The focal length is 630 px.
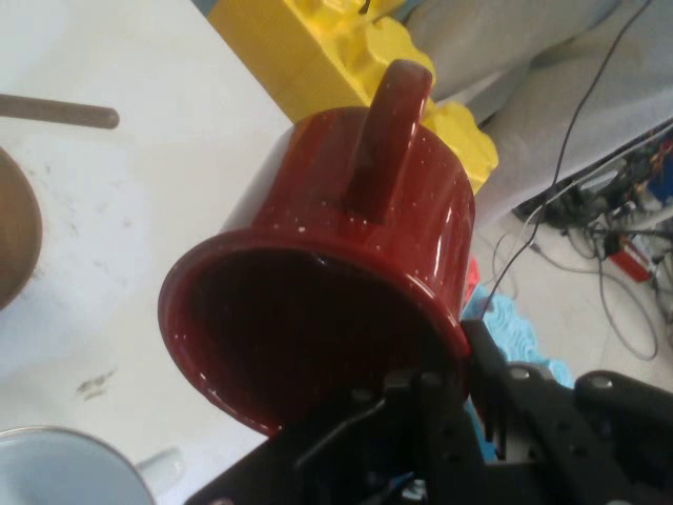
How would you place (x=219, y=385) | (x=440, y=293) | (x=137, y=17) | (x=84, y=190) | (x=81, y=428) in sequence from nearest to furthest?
1. (x=440, y=293)
2. (x=219, y=385)
3. (x=81, y=428)
4. (x=84, y=190)
5. (x=137, y=17)

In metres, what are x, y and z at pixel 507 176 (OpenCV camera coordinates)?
(0.259, -0.116, 0.975)

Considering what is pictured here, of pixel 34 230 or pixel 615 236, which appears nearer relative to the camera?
pixel 34 230

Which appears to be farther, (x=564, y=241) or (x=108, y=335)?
(x=564, y=241)

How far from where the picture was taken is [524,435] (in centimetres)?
12.3

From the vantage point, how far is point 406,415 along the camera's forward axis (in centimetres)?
14.0

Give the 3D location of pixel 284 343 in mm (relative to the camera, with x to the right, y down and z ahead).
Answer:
(-19, 32, 224)

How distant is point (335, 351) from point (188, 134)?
1.067 feet

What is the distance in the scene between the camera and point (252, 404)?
0.208 meters

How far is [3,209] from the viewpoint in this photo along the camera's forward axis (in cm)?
37.2

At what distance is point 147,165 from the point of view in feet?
1.527

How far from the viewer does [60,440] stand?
0.272 m

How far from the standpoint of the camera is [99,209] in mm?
426

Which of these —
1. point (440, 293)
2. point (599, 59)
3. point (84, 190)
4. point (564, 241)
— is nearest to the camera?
point (440, 293)

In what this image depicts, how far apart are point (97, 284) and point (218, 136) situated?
0.565 feet

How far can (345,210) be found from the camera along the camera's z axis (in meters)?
0.158

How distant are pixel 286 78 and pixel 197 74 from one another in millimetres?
340

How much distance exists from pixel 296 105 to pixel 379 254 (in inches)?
29.86

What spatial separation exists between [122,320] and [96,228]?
64 millimetres

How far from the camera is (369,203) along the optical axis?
0.513 feet

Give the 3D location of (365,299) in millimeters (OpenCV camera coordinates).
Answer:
(10, 17, 229)

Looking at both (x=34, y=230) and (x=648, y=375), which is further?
(x=648, y=375)

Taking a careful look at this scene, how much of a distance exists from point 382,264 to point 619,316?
2016 millimetres
